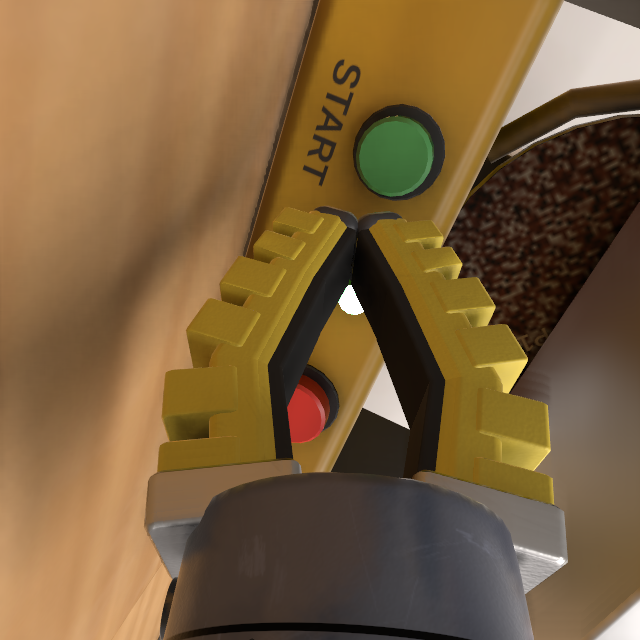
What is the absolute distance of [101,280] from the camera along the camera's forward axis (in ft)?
0.331

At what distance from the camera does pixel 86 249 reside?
0.092m

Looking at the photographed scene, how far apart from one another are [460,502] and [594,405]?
0.163m

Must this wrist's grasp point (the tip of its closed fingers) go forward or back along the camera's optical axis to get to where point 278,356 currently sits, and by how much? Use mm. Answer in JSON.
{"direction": "back", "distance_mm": 30}

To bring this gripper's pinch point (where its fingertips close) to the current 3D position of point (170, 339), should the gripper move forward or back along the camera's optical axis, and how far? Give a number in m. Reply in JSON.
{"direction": "forward", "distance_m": 0.030}

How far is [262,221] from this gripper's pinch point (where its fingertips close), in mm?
64

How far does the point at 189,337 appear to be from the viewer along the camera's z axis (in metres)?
0.094

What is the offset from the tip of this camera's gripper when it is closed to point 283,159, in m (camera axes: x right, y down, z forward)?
(-0.020, -0.043, 0.041)

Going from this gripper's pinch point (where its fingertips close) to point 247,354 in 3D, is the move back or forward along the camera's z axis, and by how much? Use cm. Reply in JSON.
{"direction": "back", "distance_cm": 3.2}

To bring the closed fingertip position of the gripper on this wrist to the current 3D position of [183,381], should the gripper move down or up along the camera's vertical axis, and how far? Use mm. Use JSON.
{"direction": "down", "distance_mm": 20}

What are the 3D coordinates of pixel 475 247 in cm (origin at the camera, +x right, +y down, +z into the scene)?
(8.6, -4.0, 27.5)

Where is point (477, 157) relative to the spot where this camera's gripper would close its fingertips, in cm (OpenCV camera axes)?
(3.9, -3.9, 2.6)

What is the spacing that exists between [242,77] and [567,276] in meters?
0.215

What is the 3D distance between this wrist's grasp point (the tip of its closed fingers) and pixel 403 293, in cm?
1.9

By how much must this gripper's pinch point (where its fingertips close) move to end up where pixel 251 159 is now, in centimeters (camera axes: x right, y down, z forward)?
(-2.9, -3.9, 2.9)

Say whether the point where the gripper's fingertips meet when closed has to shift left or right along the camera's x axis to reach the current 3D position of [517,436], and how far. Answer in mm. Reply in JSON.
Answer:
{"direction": "right", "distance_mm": 24}

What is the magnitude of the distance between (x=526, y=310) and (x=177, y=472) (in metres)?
0.253

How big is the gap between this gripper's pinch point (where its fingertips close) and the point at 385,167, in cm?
4.1

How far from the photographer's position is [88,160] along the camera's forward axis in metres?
0.082

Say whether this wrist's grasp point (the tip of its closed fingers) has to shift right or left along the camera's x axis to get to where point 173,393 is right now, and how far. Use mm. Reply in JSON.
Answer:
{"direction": "left", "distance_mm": 33}
